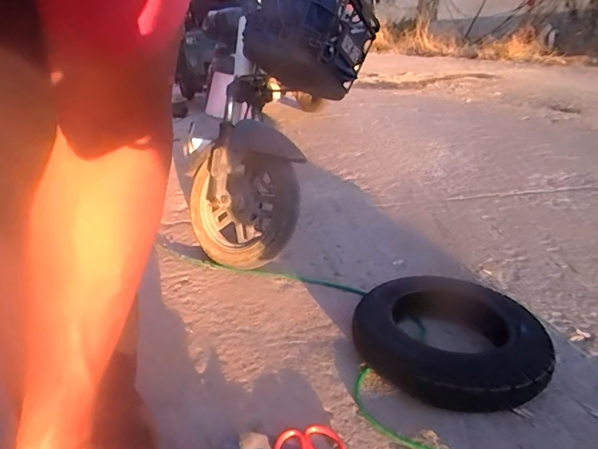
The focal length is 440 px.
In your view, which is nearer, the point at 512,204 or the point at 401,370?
the point at 401,370

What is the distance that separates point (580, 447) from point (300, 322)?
0.53 m

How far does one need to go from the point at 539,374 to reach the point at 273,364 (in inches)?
17.78

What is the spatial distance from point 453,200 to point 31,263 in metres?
1.66

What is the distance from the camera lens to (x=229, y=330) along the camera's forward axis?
975 millimetres

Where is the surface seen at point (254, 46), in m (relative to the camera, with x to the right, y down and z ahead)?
(-0.109, -0.433, 1.076)

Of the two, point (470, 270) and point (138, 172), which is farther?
point (470, 270)

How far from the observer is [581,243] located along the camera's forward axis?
1324mm

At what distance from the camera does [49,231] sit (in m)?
0.30

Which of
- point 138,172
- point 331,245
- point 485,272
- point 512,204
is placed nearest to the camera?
point 138,172

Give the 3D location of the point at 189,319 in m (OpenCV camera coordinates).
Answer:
(-0.255, 0.221, 1.018)

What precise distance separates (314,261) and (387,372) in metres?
0.53

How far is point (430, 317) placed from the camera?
0.97 metres

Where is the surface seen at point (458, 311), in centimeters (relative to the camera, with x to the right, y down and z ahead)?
(32.5, 17.8, 94.3)

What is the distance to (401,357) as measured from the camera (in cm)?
78.0

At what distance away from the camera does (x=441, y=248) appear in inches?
55.16

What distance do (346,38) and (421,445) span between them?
0.89 meters

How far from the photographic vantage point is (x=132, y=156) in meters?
0.30

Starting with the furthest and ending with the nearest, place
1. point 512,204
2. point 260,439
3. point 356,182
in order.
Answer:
point 356,182 → point 512,204 → point 260,439

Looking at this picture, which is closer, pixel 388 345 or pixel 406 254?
pixel 388 345

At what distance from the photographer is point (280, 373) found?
839mm

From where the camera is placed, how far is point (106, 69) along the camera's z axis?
24.3cm

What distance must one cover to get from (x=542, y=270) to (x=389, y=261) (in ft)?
1.24
